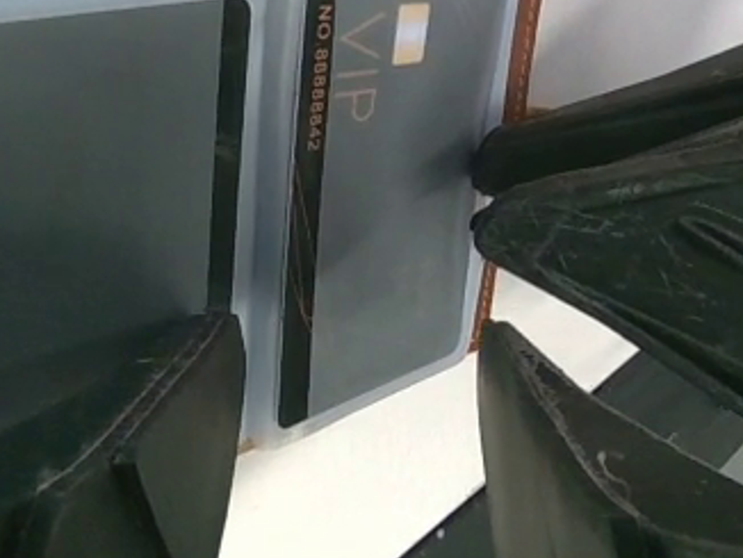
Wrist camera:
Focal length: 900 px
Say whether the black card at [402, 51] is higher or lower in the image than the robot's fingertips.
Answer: Higher
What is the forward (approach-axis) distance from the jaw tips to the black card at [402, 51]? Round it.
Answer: Around 2 in
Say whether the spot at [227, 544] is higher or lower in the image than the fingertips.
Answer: Lower
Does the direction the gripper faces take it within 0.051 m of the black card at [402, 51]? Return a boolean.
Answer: True
